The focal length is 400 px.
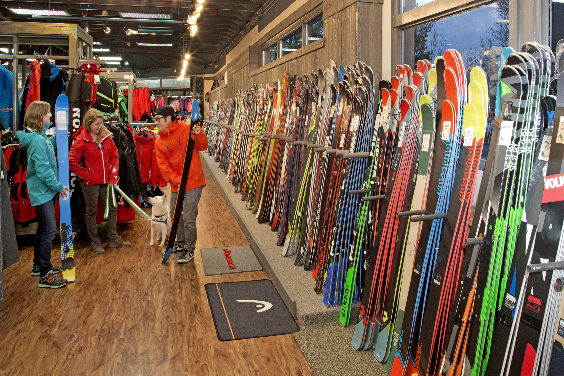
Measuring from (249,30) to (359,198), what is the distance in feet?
24.8

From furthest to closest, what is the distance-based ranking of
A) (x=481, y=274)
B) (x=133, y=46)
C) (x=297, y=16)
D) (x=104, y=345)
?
(x=133, y=46) → (x=297, y=16) → (x=104, y=345) → (x=481, y=274)

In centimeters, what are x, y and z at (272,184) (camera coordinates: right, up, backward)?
(-11, 4, -471)

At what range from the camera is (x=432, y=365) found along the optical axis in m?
1.84

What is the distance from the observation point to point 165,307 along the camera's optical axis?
2975 millimetres

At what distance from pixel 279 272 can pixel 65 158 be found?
204 cm

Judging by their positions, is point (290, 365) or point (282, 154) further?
point (282, 154)

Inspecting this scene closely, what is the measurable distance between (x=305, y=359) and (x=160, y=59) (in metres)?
21.7

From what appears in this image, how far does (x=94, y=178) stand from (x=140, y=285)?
1350mm

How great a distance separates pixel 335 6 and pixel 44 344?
3.66 meters

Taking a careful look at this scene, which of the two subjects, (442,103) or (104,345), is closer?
(442,103)

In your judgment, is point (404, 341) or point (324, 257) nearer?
point (404, 341)

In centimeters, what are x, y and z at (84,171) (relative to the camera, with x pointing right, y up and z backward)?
(-194, 17, -396)

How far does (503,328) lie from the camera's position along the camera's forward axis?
1.51 meters

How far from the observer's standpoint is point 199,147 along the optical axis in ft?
12.3

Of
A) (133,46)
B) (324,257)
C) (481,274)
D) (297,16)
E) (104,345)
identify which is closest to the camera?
(481,274)

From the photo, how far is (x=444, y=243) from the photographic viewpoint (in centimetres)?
183

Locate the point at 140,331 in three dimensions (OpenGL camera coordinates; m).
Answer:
(-0.93, -0.94, -2.63)

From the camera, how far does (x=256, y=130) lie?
6.08m

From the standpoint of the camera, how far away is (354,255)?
2709 millimetres

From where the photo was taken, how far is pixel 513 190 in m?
1.53

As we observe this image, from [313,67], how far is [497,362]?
3.71 metres

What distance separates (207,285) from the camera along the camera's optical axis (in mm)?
3387
